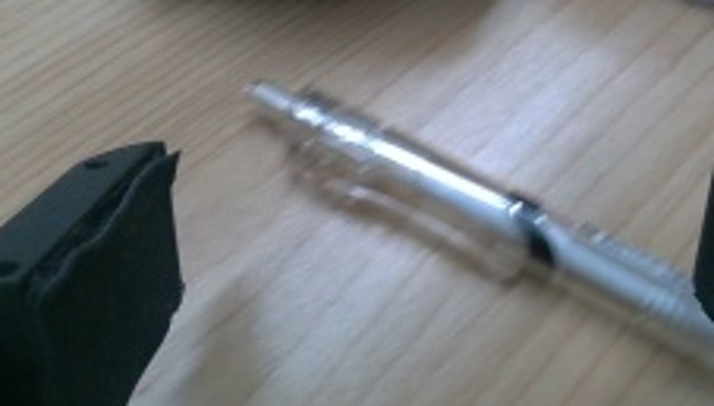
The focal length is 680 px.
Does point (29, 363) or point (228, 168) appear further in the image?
point (228, 168)

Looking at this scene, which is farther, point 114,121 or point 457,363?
point 114,121

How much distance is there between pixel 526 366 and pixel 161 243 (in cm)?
6.4

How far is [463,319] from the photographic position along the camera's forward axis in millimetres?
120

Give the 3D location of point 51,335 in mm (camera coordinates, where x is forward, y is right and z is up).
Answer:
(71, -31, -13)

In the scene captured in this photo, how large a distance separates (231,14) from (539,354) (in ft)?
0.308

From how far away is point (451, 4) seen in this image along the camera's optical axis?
147 millimetres

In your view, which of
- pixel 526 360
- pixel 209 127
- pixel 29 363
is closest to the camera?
pixel 29 363

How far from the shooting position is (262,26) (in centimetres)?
14.6

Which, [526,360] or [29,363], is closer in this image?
[29,363]

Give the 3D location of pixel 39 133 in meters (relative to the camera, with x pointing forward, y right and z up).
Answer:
(0.137, -0.062, 0.014)

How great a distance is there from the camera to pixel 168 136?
0.446ft

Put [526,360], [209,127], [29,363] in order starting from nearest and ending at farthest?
1. [29,363]
2. [526,360]
3. [209,127]

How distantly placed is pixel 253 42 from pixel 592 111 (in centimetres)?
7.2

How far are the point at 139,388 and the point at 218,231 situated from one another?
0.099 feet

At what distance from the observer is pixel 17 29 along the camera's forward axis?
0.147 metres

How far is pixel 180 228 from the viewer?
12.8 centimetres

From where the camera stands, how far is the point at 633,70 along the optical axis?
0.139 metres

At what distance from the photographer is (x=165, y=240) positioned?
9.8cm

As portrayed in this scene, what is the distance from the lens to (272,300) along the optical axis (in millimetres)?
122

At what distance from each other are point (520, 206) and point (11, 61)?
0.354ft

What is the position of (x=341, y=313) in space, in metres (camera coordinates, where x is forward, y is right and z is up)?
(0.121, -0.003, -0.019)

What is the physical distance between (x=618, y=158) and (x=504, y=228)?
0.104 feet
